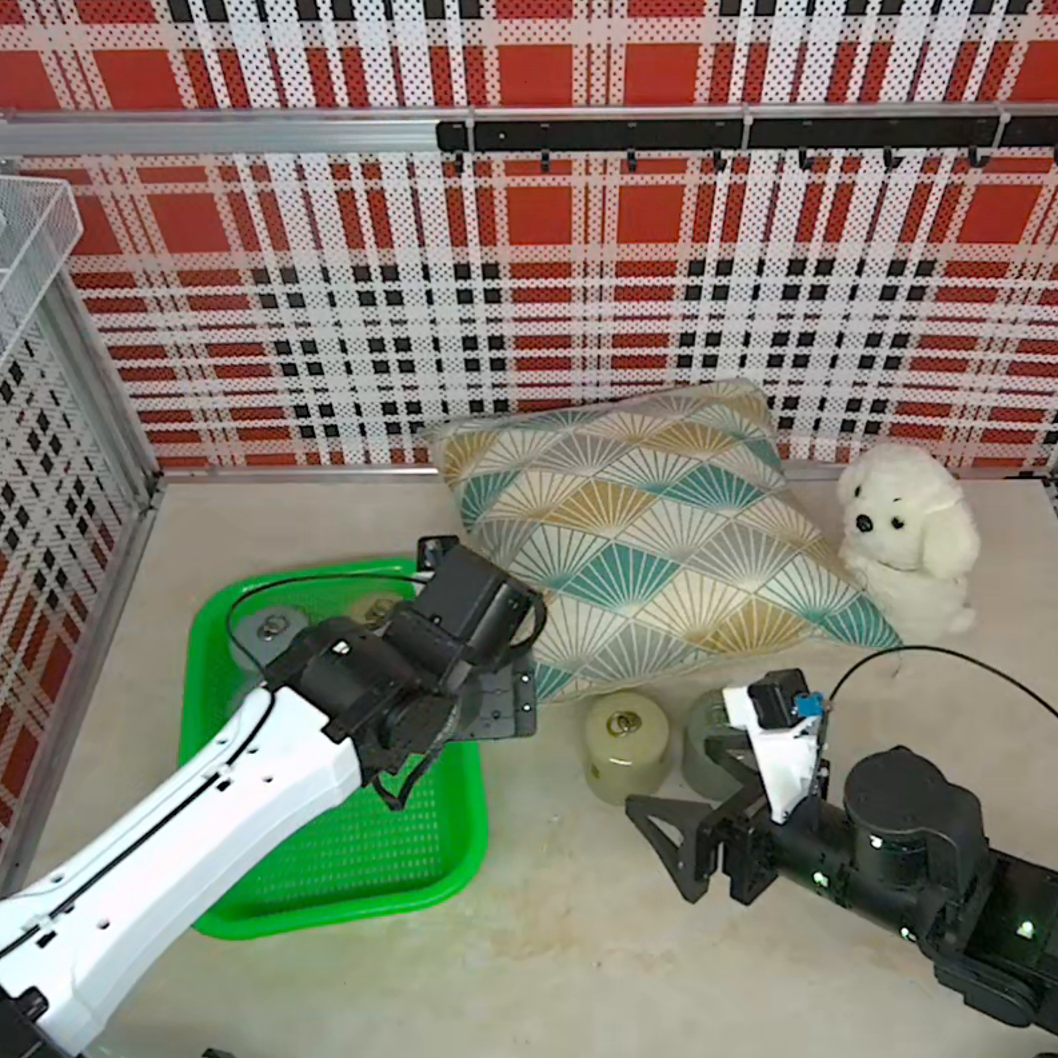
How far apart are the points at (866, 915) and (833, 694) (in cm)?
13.6
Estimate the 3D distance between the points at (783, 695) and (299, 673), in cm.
29.1
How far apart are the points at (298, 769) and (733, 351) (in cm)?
84.5
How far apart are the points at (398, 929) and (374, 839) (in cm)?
9.0
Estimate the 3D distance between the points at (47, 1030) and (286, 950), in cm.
47.4
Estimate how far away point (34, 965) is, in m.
0.414
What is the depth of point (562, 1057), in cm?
80.6
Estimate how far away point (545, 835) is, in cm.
92.9
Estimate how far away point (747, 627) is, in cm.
94.6
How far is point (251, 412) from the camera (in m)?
1.225
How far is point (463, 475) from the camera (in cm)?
107.7
